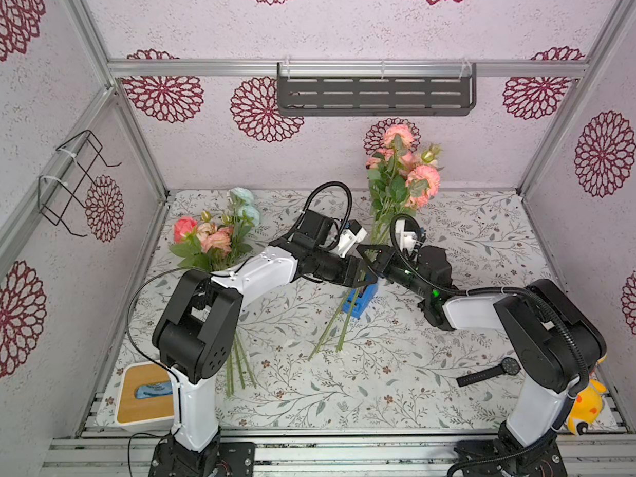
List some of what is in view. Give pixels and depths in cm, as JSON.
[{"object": "mixed pastel flower bouquet", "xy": [219, 240], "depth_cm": 100.9}]
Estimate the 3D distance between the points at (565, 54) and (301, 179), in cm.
79.0
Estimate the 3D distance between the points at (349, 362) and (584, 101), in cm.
89.9
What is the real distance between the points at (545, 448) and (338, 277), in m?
0.47
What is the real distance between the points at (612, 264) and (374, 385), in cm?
63.7
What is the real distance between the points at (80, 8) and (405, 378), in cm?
107.9
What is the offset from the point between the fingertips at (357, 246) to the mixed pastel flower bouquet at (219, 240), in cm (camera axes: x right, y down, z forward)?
-35.7, -1.2, 10.3
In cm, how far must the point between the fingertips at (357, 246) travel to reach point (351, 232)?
7.4
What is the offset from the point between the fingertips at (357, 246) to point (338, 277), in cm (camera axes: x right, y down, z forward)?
-4.6, 6.1, -8.8
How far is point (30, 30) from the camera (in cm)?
72.3
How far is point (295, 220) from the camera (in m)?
1.16
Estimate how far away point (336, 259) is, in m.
0.82
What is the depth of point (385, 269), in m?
0.83
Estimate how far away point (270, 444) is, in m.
0.79
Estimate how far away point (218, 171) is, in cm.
122.4
